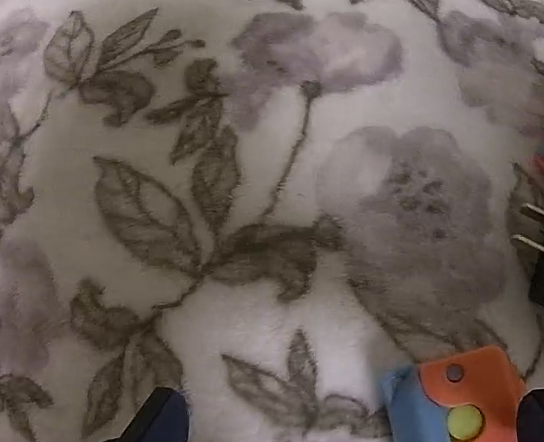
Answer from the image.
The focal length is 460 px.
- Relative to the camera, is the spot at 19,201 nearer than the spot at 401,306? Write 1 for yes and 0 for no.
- 0
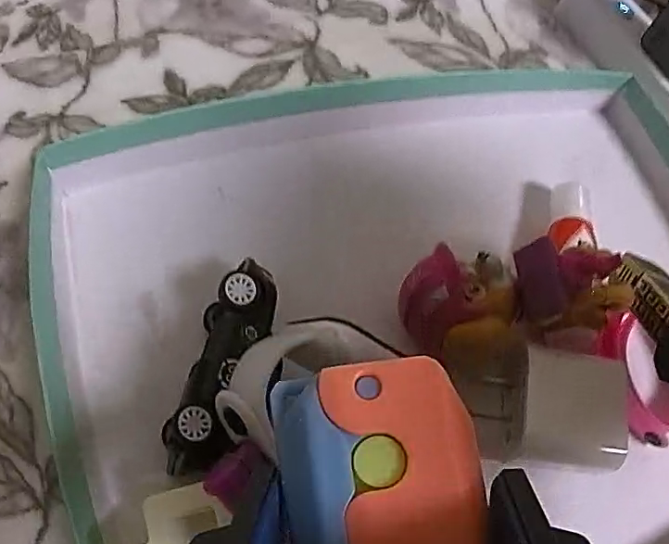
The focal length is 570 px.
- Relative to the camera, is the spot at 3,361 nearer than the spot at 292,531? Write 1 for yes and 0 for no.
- 0
